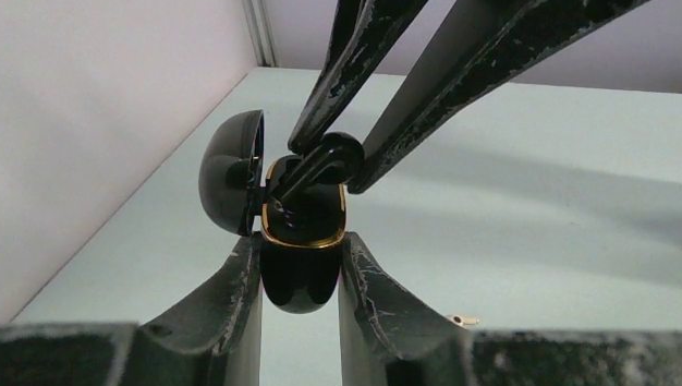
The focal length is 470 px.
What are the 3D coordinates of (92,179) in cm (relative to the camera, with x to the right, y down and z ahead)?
(-30.9, -1.7, 56.2)

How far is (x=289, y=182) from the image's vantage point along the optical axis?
12.3 cm

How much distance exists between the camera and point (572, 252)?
47.0 cm

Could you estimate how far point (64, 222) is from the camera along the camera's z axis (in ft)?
1.756

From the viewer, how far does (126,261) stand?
52.7 cm

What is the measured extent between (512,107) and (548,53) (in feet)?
1.935

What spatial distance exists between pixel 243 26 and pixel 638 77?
2.074ft

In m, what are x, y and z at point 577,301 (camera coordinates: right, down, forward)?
(0.211, 0.097, 0.431)

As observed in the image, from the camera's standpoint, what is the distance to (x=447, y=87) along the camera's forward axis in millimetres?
118

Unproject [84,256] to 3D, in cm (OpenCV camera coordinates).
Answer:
(-30.6, 7.6, 54.1)

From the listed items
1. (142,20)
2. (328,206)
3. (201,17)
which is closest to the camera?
(328,206)

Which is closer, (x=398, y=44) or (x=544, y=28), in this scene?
(x=544, y=28)

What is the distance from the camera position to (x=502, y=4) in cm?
10.8

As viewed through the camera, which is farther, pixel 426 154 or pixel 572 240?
pixel 426 154

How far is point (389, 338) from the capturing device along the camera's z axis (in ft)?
0.247

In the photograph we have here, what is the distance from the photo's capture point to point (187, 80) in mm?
701

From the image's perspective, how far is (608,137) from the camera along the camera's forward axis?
0.591m

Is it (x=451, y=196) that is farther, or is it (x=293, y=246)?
(x=451, y=196)

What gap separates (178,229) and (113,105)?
0.598ft

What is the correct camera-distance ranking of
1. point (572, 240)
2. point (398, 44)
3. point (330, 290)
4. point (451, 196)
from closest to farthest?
point (330, 290), point (572, 240), point (451, 196), point (398, 44)

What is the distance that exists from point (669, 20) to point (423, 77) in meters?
0.691

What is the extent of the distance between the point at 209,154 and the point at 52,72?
484mm

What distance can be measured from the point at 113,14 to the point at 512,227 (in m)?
0.529
